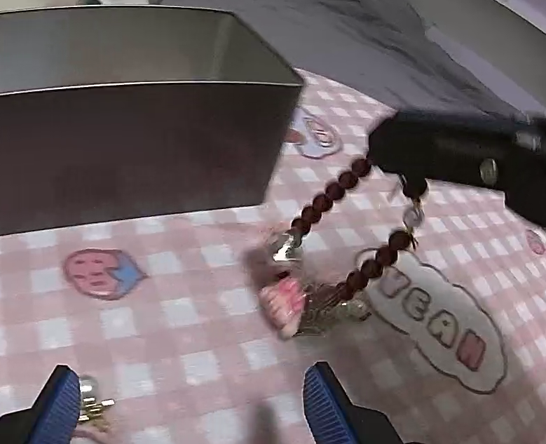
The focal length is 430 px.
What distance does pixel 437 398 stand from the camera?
6.48 inches

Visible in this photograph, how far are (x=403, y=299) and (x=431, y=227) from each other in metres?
0.069

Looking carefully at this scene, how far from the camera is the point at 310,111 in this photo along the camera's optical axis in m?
0.306

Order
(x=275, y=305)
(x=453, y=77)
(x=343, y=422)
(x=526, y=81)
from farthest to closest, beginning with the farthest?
(x=526, y=81) > (x=453, y=77) > (x=275, y=305) > (x=343, y=422)

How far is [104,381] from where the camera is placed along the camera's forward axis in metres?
0.128

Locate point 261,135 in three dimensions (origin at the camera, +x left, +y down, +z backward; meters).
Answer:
(0.004, -0.037, -0.183)

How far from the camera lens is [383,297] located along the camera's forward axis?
19.6 cm

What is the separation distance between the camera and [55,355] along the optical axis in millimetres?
128

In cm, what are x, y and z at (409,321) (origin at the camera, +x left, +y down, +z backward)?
(-6.5, 4.4, -19.1)

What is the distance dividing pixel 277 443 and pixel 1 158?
0.140 metres

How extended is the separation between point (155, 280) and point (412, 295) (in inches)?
4.79

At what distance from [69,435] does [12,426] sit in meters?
0.021

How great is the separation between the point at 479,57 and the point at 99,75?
1.619 metres

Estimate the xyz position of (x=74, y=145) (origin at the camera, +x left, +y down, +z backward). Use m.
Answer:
(0.071, -0.029, -0.144)

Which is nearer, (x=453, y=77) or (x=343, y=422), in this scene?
(x=343, y=422)

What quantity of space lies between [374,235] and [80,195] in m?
0.147

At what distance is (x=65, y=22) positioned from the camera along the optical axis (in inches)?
7.36

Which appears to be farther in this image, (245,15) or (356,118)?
(245,15)

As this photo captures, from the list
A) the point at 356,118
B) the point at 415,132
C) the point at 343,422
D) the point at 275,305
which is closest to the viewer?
the point at 343,422

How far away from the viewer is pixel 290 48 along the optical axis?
0.948 metres

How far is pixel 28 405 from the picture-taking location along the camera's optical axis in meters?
0.113

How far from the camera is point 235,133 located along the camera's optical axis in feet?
0.577

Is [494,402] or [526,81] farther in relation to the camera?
[526,81]
